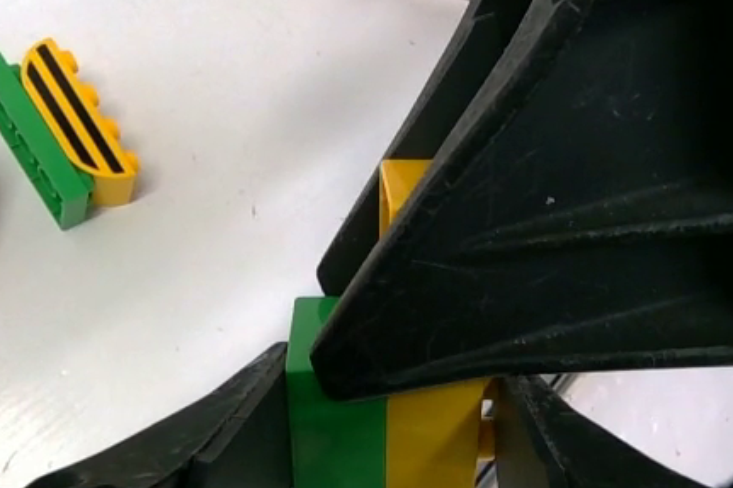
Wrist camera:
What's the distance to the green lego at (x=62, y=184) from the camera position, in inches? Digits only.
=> 9.8
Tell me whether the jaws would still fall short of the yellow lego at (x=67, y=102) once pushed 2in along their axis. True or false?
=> true
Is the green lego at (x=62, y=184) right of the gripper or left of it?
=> left
